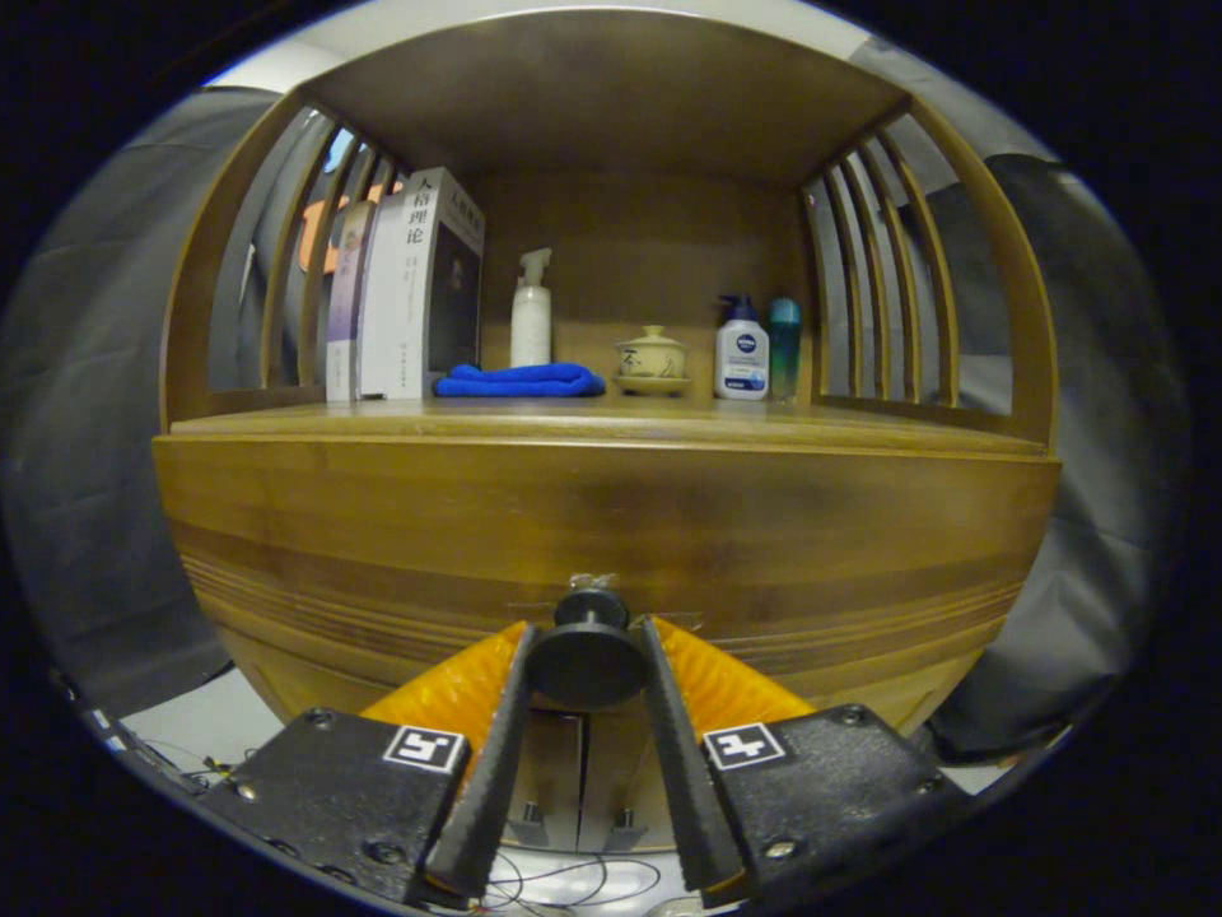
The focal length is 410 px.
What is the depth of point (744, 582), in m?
0.137
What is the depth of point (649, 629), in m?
0.125
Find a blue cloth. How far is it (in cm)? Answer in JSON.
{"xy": [559, 380], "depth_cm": 33.4}
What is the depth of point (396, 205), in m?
0.279
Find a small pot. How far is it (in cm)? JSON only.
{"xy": [649, 354], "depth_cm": 39.1}
